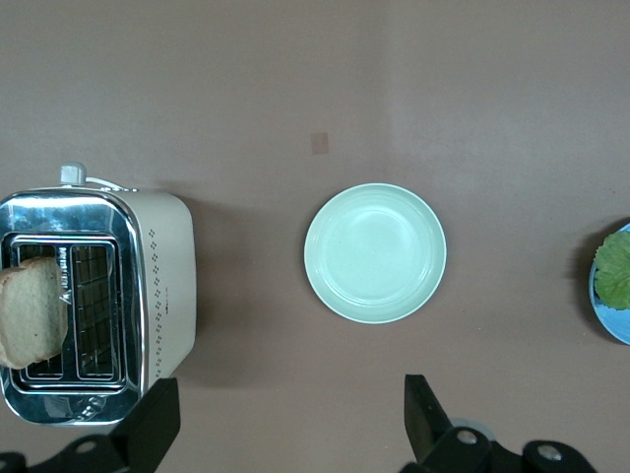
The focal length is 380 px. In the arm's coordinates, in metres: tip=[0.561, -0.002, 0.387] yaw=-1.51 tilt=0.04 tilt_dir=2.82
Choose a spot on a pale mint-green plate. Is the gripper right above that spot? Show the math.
Pale mint-green plate: at (375, 248)
Where the gripper would land: (314, 252)
Offset right in the picture ≈ 0.086 m
Offset up in the picture ≈ 0.001 m
Picture right, in the arm's axes = (cos(yaw), sin(yaw)) = (cos(-1.51), sin(-1.51)) = (0.061, -0.998)
Picture up, in the arm's axes = (-sin(yaw), cos(yaw)) = (0.998, 0.061)
Move = offset right * picture right + offset up * picture up = 0.086 * (0.061, -0.998) + 0.001 * (0.998, 0.061) = (0.006, -0.086) m
Target = tip + move = (0.561, -0.002) + (0.006, -0.086) = (0.567, -0.088) m
Distance to move = sqrt(0.006^2 + (-0.086)^2) = 0.086 m
Lined up (within 0.02 m)? 0.086 >= 0.02, so no
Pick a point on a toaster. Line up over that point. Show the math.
Toaster: at (121, 243)
Where the gripper would land: (314, 252)
Offset right in the picture ≈ -0.186 m
Offset up in the picture ≈ 0.037 m
Picture right, in the arm's axes = (cos(yaw), sin(yaw)) = (cos(-1.51), sin(-1.51)) = (0.061, -0.998)
Picture up, in the arm's axes = (-sin(yaw), cos(yaw)) = (0.998, 0.061)
Move = offset right * picture right + offset up * picture up = -0.186 * (0.061, -0.998) + 0.037 * (0.998, 0.061) = (0.026, 0.188) m
Target = tip + move = (0.561, -0.002) + (0.026, 0.188) = (0.587, 0.186) m
Distance to move = sqrt(0.026^2 + 0.188^2) = 0.190 m
Lined up before the move (within 0.02 m)? 0.190 >= 0.02, so no
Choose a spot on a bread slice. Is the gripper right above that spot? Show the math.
Bread slice: at (33, 314)
Where the gripper would land: (314, 252)
Offset right in the picture ≈ -0.273 m
Offset up in the picture ≈ -0.029 m
Picture right, in the arm's axes = (cos(yaw), sin(yaw)) = (cos(-1.51), sin(-1.51)) = (0.061, -0.998)
Picture up, in the arm's axes = (-sin(yaw), cos(yaw)) = (0.998, 0.061)
Move = offset right * picture right + offset up * picture up = -0.273 * (0.061, -0.998) + (-0.029) * (0.998, 0.061) = (-0.046, 0.271) m
Target = tip + move = (0.561, -0.002) + (-0.046, 0.271) = (0.515, 0.269) m
Distance to move = sqrt((-0.046)^2 + 0.271^2) = 0.275 m
Lined up (within 0.02 m)? 0.275 >= 0.02, so no
